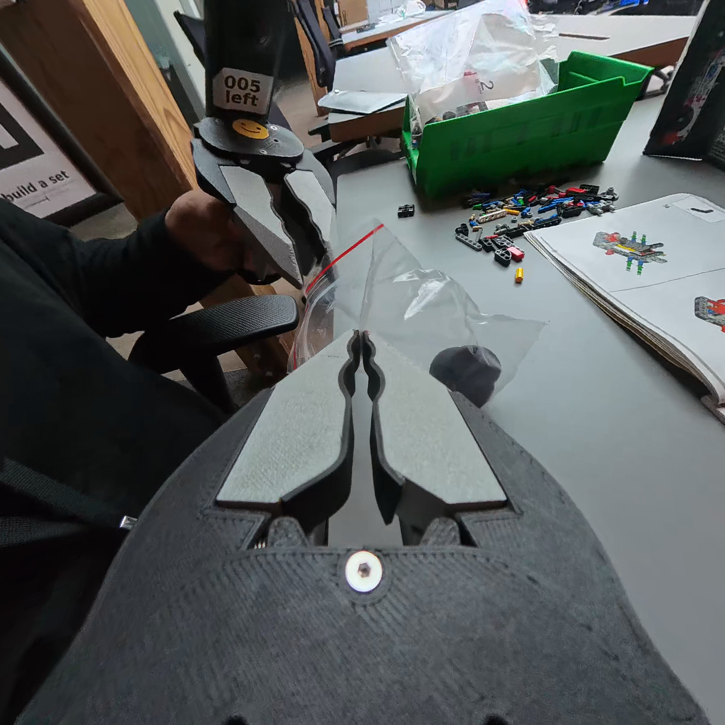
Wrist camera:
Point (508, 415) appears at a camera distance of 23.8cm.
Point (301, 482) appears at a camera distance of 6.8cm.
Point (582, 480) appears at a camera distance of 19.9cm.
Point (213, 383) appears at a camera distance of 47.7cm.
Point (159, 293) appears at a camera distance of 35.2cm.
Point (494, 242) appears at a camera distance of 37.7cm.
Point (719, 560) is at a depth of 16.3cm.
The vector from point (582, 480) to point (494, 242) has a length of 28.8cm.
